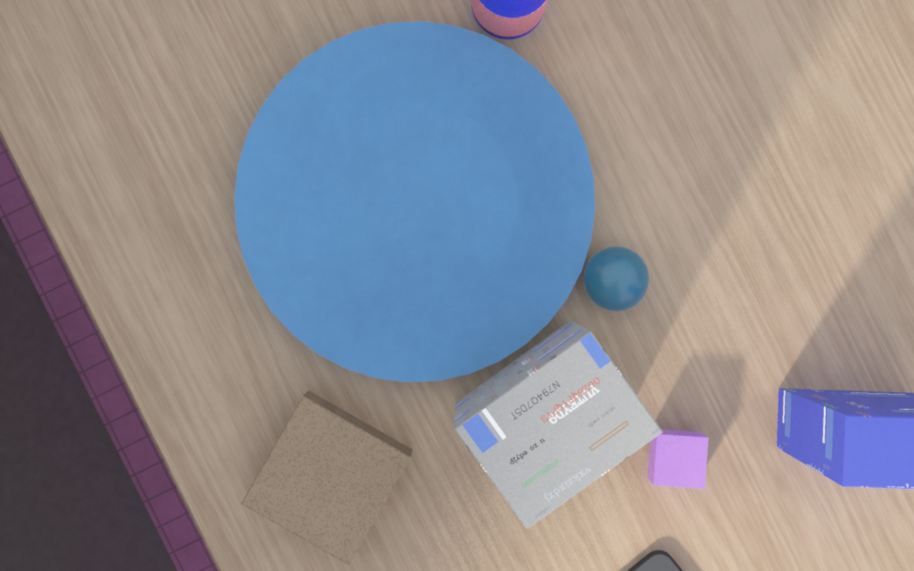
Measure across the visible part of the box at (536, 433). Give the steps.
Actual span ≈ 9.4 cm
Edge pixels: (484, 471), (620, 373)
Span in pixels = √((620 − 484)² + (471 − 373)²) = 168 px
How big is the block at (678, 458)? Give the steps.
Actual span ≈ 3.7 cm
Edge pixels: (649, 456), (706, 460)
Span in pixels = √((706 − 649)² + (460 − 456)²) = 57 px
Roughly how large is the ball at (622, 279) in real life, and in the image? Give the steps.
Actual span ≈ 4.2 cm
Edge pixels: (583, 279), (648, 279)
Span in pixels = 648 − 583 = 65 px
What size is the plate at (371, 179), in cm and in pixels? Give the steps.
Actual span ≈ 23.4 cm
Edge pixels: (255, 119), (574, 284)
Span in pixels = √((574 − 255)² + (284 − 119)²) = 359 px
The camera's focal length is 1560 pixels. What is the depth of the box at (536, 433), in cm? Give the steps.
Depth = focal length × actual span / span in pixels = 1560 × 9.4 / 168 = 87.3 cm
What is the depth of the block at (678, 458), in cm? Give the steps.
Depth = focal length × actual span / span in pixels = 1560 × 3.7 / 57 = 101.3 cm
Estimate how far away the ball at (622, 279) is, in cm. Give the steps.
Depth = focal length × actual span / span in pixels = 1560 × 4.2 / 65 = 100.8 cm
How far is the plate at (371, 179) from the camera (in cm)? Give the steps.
Depth = focal length × actual span / span in pixels = 1560 × 23.4 / 359 = 101.7 cm
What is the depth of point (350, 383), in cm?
103.9
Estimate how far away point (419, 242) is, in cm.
103.4
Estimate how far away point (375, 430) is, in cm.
102.9
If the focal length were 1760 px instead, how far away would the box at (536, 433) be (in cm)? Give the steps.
Depth = focal length × actual span / span in pixels = 1760 × 9.4 / 168 = 98.5 cm
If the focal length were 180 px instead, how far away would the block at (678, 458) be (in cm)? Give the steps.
Depth = focal length × actual span / span in pixels = 180 × 3.7 / 57 = 11.7 cm
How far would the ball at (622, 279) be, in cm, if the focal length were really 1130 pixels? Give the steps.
Depth = focal length × actual span / span in pixels = 1130 × 4.2 / 65 = 73.0 cm
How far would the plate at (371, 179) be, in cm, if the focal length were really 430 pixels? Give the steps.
Depth = focal length × actual span / span in pixels = 430 × 23.4 / 359 = 28.0 cm
